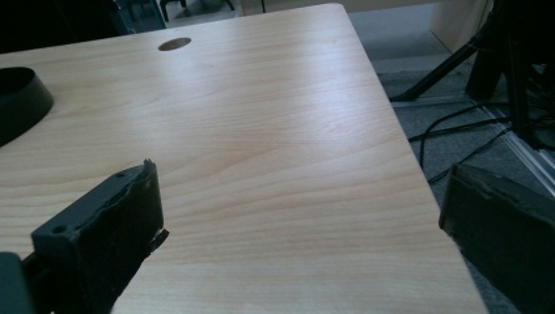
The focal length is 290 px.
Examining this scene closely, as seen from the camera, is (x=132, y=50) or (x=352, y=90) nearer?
(x=352, y=90)

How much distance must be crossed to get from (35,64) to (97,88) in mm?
205

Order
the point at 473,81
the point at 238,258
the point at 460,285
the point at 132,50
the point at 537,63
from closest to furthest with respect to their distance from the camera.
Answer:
the point at 460,285
the point at 238,258
the point at 132,50
the point at 537,63
the point at 473,81

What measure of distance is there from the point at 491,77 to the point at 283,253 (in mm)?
1386

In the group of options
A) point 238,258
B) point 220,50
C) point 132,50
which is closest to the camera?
point 238,258

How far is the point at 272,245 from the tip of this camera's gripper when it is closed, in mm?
51

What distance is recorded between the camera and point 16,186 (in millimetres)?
214

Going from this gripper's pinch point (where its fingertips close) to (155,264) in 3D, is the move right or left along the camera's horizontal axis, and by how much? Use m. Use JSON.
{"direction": "left", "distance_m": 0.071}

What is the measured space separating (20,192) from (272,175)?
18.8cm

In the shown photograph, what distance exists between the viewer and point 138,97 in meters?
0.296

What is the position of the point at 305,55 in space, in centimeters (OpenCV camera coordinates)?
(3.1, -11.1, 31.1)

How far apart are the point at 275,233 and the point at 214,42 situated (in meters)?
0.325

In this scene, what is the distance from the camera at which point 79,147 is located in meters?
0.242

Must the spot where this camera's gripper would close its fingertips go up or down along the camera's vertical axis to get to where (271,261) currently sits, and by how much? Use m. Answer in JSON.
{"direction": "down", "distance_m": 0.044}

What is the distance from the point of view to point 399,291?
119mm

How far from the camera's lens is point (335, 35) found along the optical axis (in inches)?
13.44

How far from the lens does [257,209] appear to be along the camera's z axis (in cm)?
16.2

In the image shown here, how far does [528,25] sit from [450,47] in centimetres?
65.0

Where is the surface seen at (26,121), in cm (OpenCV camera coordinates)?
(-24.7, -3.5, 27.9)

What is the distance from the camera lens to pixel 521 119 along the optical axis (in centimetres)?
98.9

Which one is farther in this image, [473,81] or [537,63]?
[473,81]

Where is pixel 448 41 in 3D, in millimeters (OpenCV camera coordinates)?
(965, -651, 1591)

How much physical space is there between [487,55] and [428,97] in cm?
25.8

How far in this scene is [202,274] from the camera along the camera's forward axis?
138mm

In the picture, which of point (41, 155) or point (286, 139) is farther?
point (41, 155)

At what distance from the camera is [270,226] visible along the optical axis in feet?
0.500

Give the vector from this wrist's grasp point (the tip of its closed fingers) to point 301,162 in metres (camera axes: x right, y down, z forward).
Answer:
(0.007, -0.002, 0.073)
